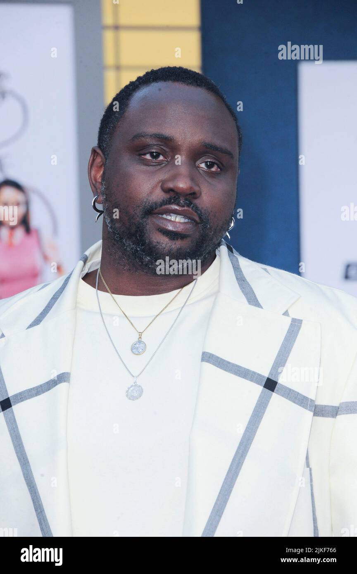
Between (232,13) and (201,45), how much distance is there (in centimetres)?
28

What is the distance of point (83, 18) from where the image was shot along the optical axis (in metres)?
3.47

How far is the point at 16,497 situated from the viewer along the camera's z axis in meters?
1.75

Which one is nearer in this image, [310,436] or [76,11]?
[310,436]

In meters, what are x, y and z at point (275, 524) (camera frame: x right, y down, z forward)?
(0.27, 0.66, 1.62)

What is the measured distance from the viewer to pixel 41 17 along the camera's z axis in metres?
3.47

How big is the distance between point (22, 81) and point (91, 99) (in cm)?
42

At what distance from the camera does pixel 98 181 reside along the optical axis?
7.27ft

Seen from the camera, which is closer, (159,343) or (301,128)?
(159,343)

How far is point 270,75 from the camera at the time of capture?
3.61m

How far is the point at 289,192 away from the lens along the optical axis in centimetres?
365

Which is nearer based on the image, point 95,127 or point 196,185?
point 196,185

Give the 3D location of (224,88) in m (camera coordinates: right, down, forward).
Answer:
(0.28, -1.21, 3.58)

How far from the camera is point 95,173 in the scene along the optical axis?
7.32 feet

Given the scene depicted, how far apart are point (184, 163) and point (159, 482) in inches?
38.5

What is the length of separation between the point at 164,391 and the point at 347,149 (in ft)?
8.14

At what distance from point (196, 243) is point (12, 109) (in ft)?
6.84

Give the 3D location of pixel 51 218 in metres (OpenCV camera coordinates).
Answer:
(-0.77, -0.41, 3.52)

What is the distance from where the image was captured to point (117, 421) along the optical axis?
5.68 ft

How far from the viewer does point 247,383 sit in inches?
68.8

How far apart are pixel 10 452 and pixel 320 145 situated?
2.70 m
